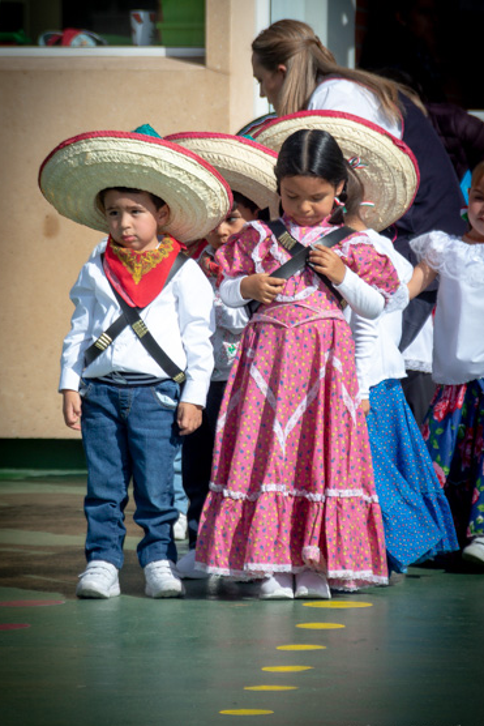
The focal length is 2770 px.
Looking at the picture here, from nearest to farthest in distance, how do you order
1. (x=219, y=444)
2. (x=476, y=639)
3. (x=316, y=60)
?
(x=476, y=639), (x=219, y=444), (x=316, y=60)

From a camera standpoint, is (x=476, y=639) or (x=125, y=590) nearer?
(x=476, y=639)

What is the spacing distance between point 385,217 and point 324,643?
2.94 m

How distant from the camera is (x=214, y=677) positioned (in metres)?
6.97

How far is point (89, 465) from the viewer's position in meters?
9.25

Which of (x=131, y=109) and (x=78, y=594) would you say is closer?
(x=78, y=594)

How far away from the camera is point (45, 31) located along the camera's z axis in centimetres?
1652

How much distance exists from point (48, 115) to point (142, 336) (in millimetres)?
7186

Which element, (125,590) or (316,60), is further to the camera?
(316,60)

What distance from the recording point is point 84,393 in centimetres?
926

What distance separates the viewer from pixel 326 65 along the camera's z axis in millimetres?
11243

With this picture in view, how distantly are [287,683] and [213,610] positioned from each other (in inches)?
75.6

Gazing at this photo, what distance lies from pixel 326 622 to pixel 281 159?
1.72 meters

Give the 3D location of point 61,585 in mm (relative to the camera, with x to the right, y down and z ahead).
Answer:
(-620, 766, 9544)

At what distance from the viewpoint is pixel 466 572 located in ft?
34.2

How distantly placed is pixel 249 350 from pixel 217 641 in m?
1.79

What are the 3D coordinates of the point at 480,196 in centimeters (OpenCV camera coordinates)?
(93, -65, 1080)

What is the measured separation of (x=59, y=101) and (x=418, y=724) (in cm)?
1027

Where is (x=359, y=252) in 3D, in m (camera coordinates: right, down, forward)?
(0.40, -0.37, 9.39)

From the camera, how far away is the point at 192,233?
9.67 meters

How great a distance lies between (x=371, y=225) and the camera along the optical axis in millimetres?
10386

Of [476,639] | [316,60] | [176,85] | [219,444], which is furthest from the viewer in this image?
[176,85]

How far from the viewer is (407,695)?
21.8ft
